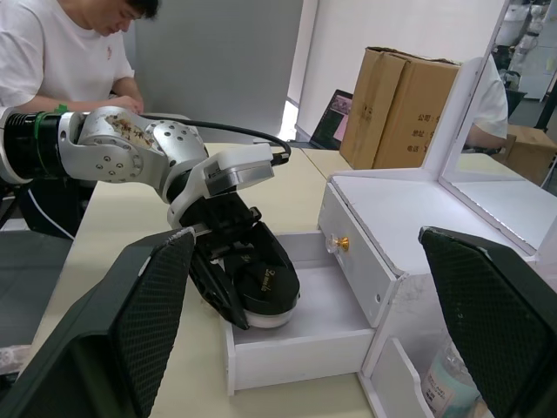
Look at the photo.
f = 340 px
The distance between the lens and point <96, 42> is 97.5cm.
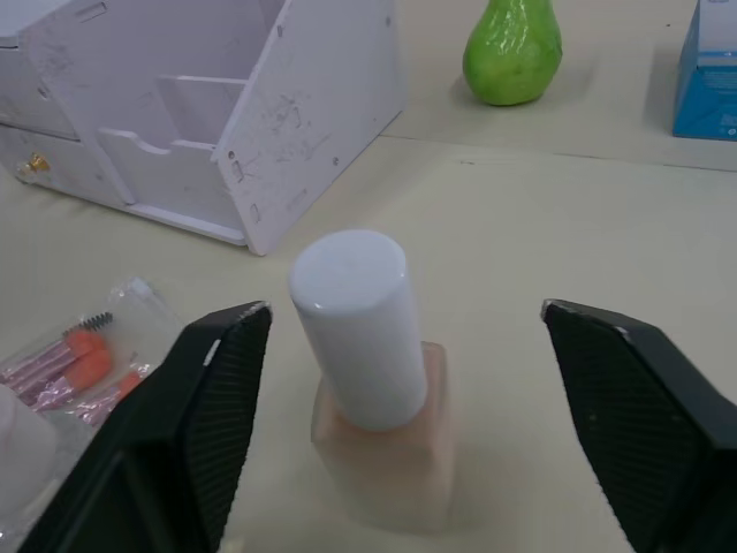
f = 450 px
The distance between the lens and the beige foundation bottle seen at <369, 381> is 9.7cm.
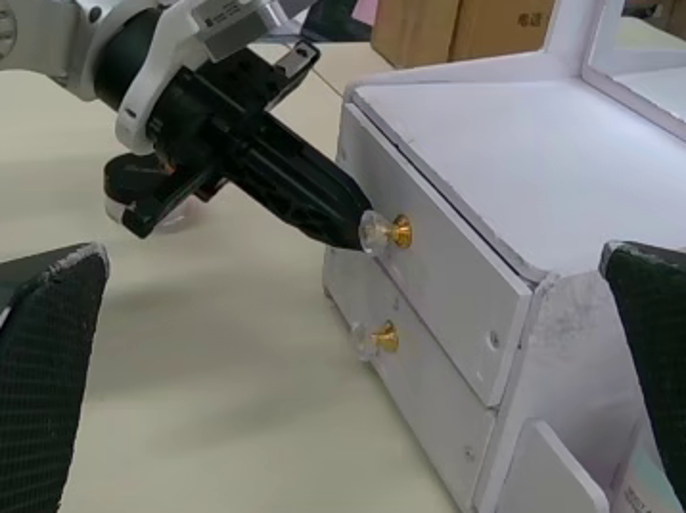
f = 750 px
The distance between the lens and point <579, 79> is 38.8cm.
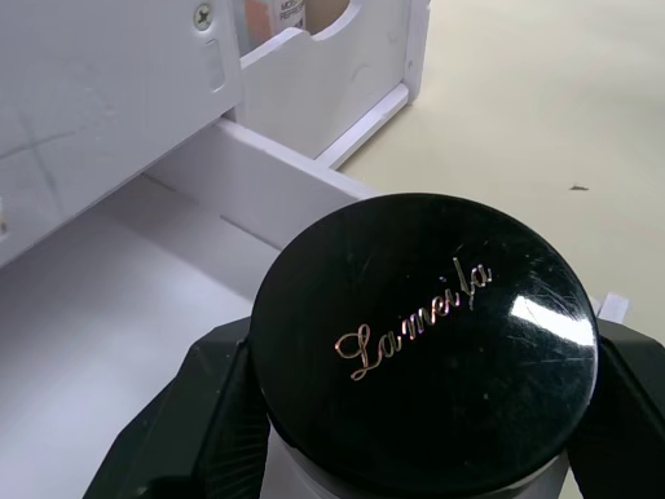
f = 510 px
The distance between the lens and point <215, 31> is 12.4cm.
